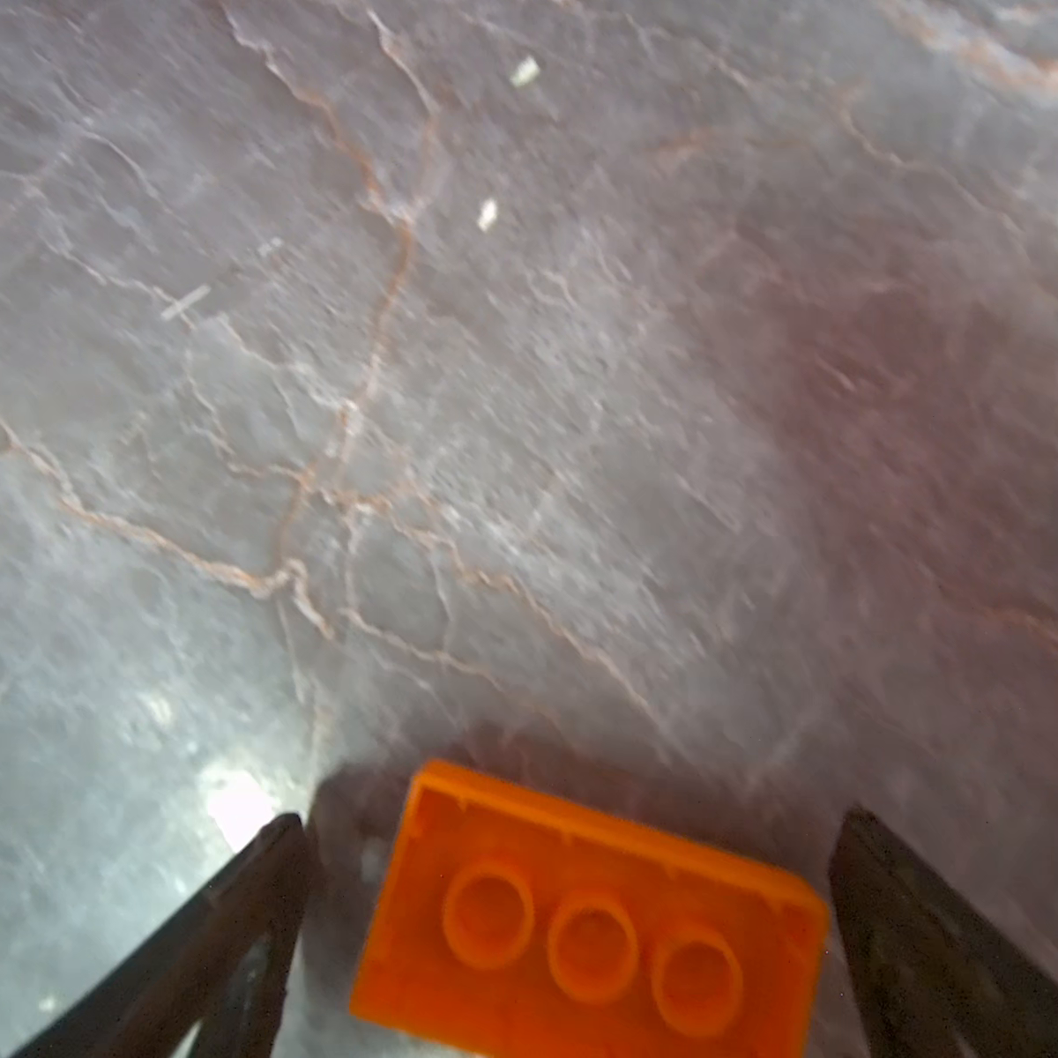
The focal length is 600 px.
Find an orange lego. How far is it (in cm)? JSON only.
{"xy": [566, 935], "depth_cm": 8.6}
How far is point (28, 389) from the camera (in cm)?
10.6
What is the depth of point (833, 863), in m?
0.093
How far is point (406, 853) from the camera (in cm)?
8.6
